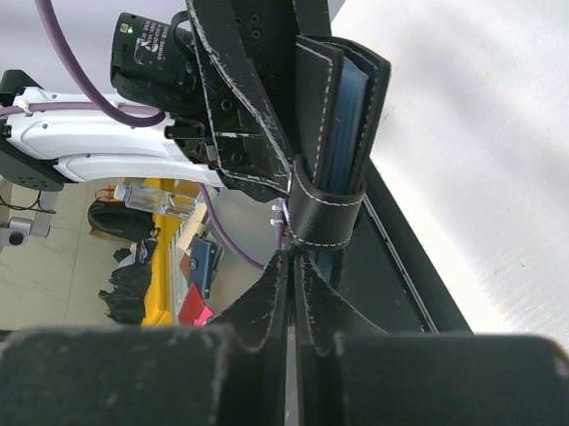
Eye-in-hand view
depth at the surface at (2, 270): 243 centimeters.
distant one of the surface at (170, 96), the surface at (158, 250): The surface at (158, 250).
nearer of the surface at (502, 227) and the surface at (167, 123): The surface at (502, 227).
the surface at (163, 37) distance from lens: 27 centimeters.
